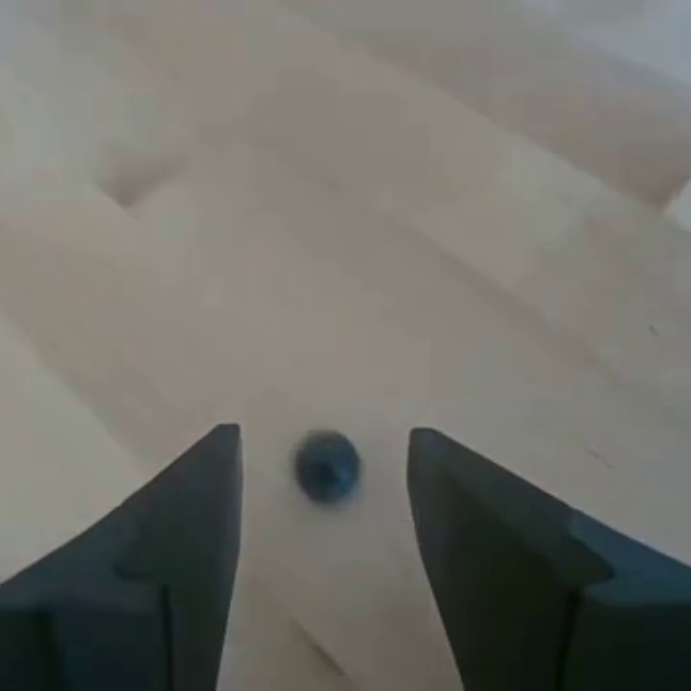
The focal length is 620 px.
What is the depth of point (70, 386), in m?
0.175
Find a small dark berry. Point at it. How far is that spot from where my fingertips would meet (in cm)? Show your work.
Where the fingertips would meet: at (337, 453), depth ≈ 10.9 cm
Small dark berry: at (329, 467), depth ≈ 15.0 cm
Ahead = object depth − fingertip depth = 15.0 − 10.9 = 4.1 cm
Right of the fingertips ≈ 0.2 cm
Down from the fingertips ≈ 1.1 cm
Straight-line distance = √(ahead² + right² + down²) = √(4.1² + 0.2² + 1.1²) = 4.2 cm
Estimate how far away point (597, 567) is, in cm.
5.8
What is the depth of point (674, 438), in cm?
14.7
